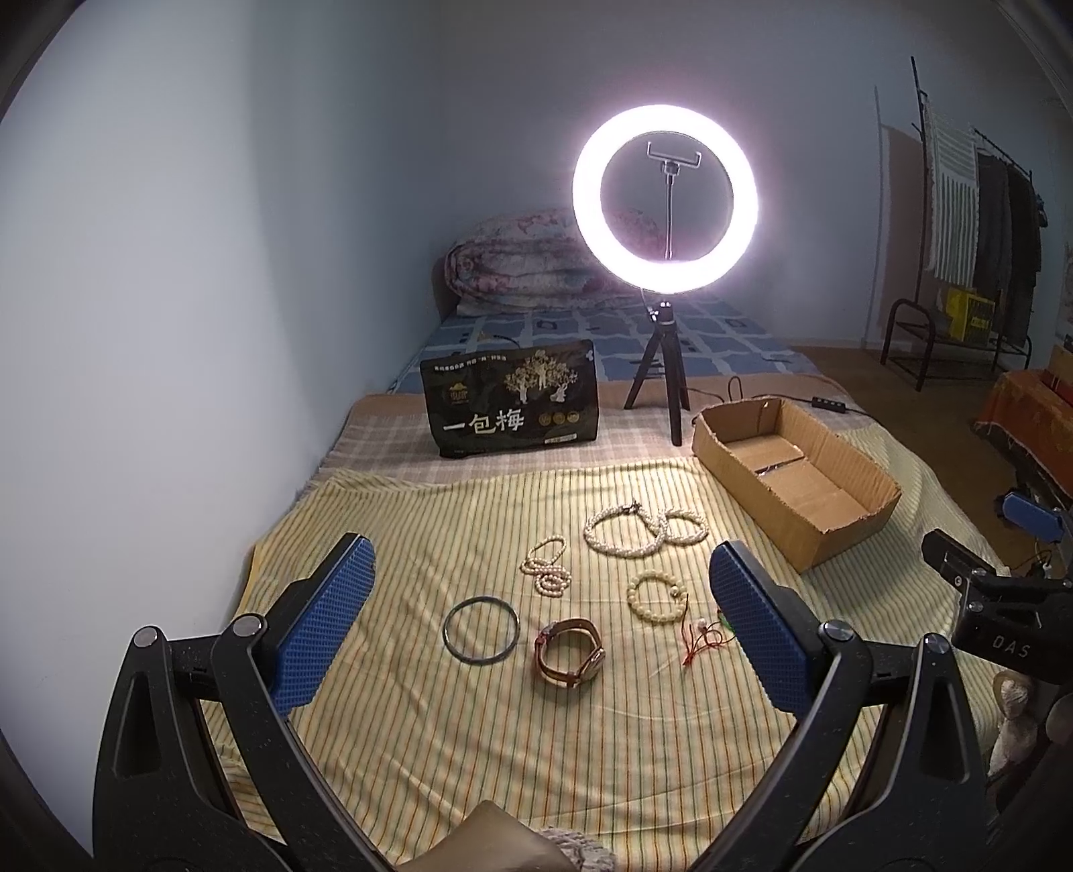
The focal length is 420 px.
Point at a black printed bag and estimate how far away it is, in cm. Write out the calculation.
Position in the image: (514, 406)
Edge pixels: (426, 410), (596, 388)
Span in the image = sqrt((596 - 426)**2 + (410 - 388)**2) = 171 px
Actual span ~ 23.7 cm
Distance from the camera = focal length * actual span / span in the image = 420 * 23.7 / 171 = 58.2 cm
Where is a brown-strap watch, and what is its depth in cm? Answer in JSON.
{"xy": [571, 652], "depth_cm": 31.5}
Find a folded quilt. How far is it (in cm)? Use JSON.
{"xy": [524, 269], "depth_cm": 123.6}
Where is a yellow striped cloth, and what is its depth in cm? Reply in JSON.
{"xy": [470, 725], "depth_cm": 25.7}
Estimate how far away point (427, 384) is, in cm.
54.2
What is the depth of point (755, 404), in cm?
54.7
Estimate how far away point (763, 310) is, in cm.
180.0
